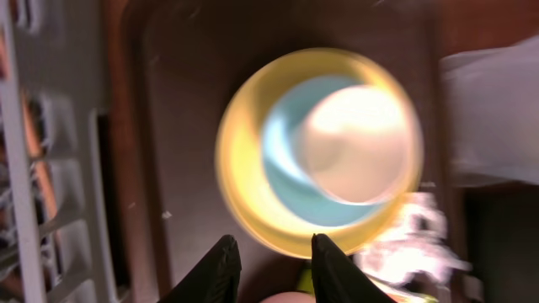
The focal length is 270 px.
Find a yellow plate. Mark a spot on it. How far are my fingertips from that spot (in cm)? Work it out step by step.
Where the fingertips would meet: pixel (269, 248), depth: about 9.5 cm
Yellow plate: pixel (272, 224), depth: about 24.4 cm
Forward = object depth - fingertip depth = 24.4 - 9.5 = 14.9 cm
Right of the fingertips: about 0.1 cm
Down from the fingertips: about 3.1 cm
Total distance = sqrt(forward^2 + right^2 + down^2) = sqrt(14.9^2 + 0.1^2 + 3.1^2) = 15.2 cm
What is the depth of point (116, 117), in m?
0.228
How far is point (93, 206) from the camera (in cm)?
18.8
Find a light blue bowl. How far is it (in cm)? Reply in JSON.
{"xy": [315, 89], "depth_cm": 23.2}
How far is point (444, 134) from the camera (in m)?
0.277
